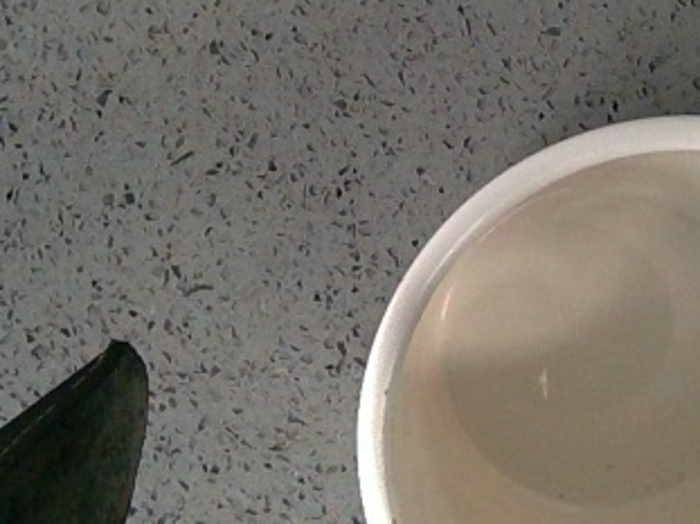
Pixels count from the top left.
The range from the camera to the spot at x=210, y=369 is 218 millimetres.
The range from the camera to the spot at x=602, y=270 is 203 millimetres.
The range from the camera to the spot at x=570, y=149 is 123 millimetres.
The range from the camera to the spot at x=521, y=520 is 193 millimetres.
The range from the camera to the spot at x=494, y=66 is 207 millimetres.
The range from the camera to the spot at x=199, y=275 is 217 millimetres.
